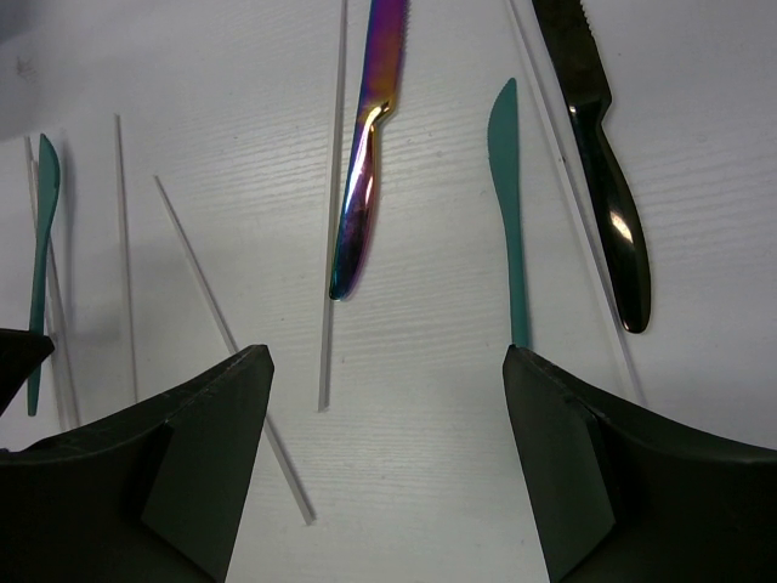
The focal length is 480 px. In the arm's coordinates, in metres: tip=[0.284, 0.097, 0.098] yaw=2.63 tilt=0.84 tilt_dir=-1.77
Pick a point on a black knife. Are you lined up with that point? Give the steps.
Black knife: at (562, 18)
Where the gripper would land if it went straight down: (450, 317)
Offset right in the picture: about 0.052 m
Offset up in the picture: about 0.137 m
Picture right, in the arm's axes = (cos(yaw), sin(yaw)) = (cos(2.63), sin(2.63)) = (-0.872, 0.490)
Picture up, in the arm's axes = (-sin(yaw), cos(yaw)) = (-0.490, -0.872)
Move = offset right * picture right + offset up * picture up = 0.052 * (-0.872, 0.490) + 0.137 * (-0.490, -0.872) = (-0.112, -0.094) m
Goal = tip + move = (0.284, 0.097) + (-0.112, -0.094) = (0.172, 0.003) m
Distance to move = sqrt((-0.112)^2 + (-0.094)^2) = 0.146 m
Lined up (within 0.02 m)? 0.146 >= 0.02, so no
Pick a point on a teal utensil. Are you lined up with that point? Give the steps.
Teal utensil: at (503, 122)
Where the gripper would land if it went straight down: (450, 317)
Offset right in the picture: about 0.026 m
Offset up in the picture: about 0.095 m
Picture right, in the arm's axes = (cos(yaw), sin(yaw)) = (cos(2.63), sin(2.63)) = (-0.872, 0.490)
Picture up, in the arm's axes = (-sin(yaw), cos(yaw)) = (-0.490, -0.872)
Move = offset right * picture right + offset up * picture up = 0.026 * (-0.872, 0.490) + 0.095 * (-0.490, -0.872) = (-0.069, -0.070) m
Goal = tip + move = (0.284, 0.097) + (-0.069, -0.070) = (0.215, 0.027) m
Distance to move = sqrt((-0.069)^2 + (-0.070)^2) = 0.098 m
Lined up (within 0.02 m)? 0.098 >= 0.02, so no
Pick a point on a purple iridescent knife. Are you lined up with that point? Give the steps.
Purple iridescent knife: at (366, 130)
Where the gripper would land if it went straight down: (450, 317)
Offset right in the picture: about -0.043 m
Offset up in the picture: about 0.096 m
Picture right, in the arm's axes = (cos(yaw), sin(yaw)) = (cos(2.63), sin(2.63)) = (-0.872, 0.490)
Picture up, in the arm's axes = (-sin(yaw), cos(yaw)) = (-0.490, -0.872)
Move = offset right * picture right + offset up * picture up = -0.043 * (-0.872, 0.490) + 0.096 * (-0.490, -0.872) = (-0.010, -0.105) m
Goal = tip + move = (0.284, 0.097) + (-0.010, -0.105) = (0.274, -0.008) m
Distance to move = sqrt((-0.010)^2 + (-0.105)^2) = 0.105 m
Lined up (within 0.02 m)? 0.105 >= 0.02, so no
